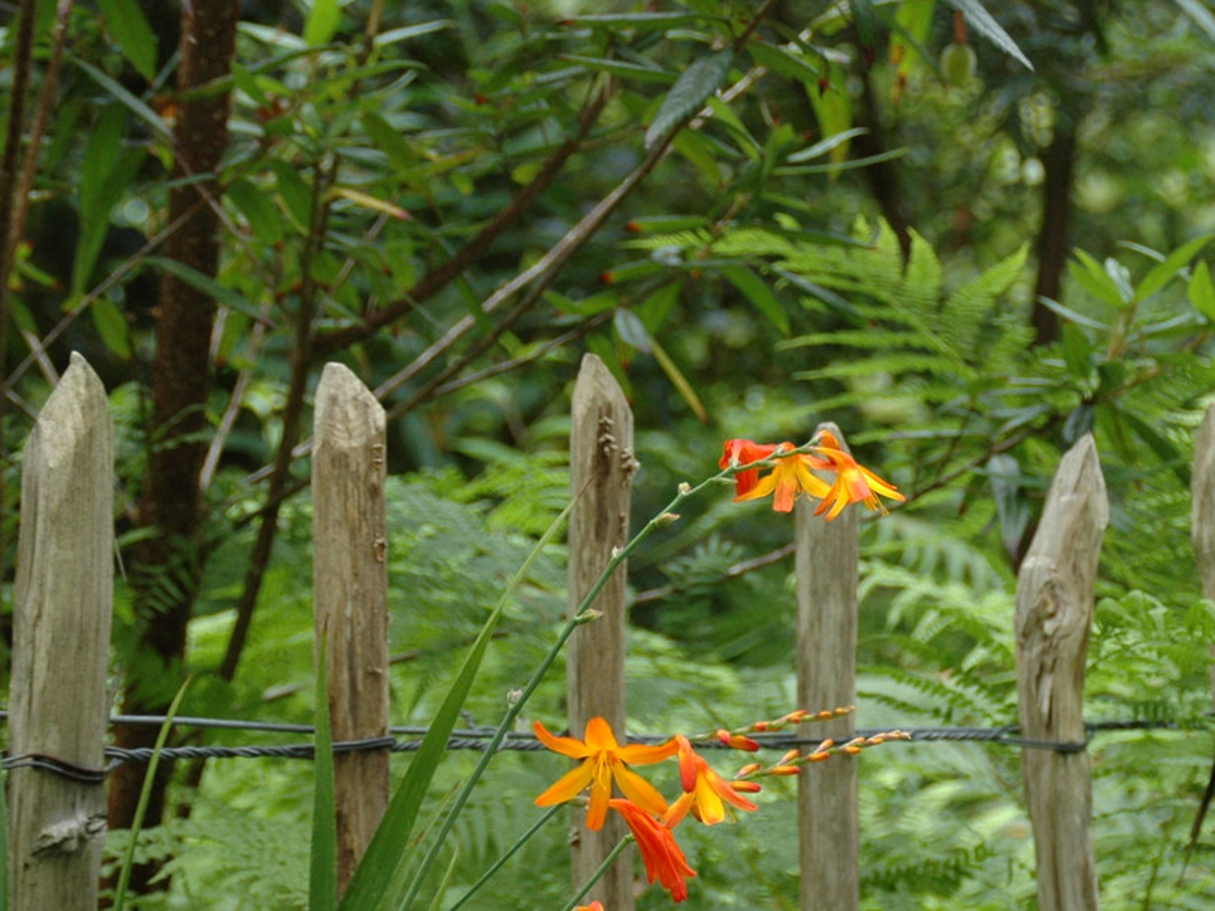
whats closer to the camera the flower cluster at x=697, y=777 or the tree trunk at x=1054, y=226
the flower cluster

